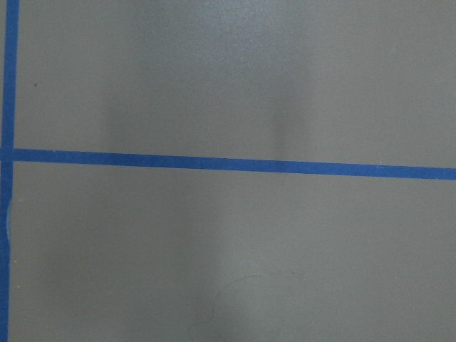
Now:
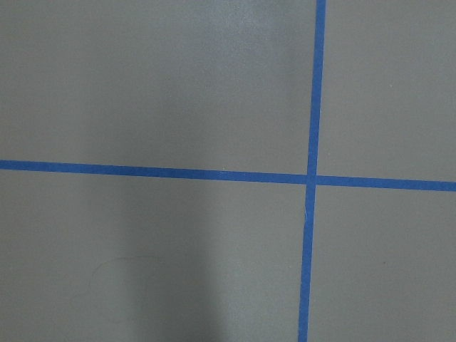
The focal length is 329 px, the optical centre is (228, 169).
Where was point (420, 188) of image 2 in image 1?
out of view
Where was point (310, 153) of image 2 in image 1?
out of view
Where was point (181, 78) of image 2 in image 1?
[329, 47]
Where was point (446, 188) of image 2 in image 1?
out of view
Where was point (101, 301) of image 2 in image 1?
[226, 330]
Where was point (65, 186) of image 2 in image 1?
[179, 185]
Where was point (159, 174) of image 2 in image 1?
[300, 170]
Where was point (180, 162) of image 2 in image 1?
[326, 155]
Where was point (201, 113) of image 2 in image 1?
[354, 92]
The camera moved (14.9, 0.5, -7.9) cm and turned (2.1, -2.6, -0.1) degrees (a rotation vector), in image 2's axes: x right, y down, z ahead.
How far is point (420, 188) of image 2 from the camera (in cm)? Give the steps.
In image 1: out of view, so can't triangulate
Estimated depth ≈ 35.6 cm
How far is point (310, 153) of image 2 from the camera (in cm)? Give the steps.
In image 1: out of view, so can't triangulate
Estimated depth ≈ 35.6 cm
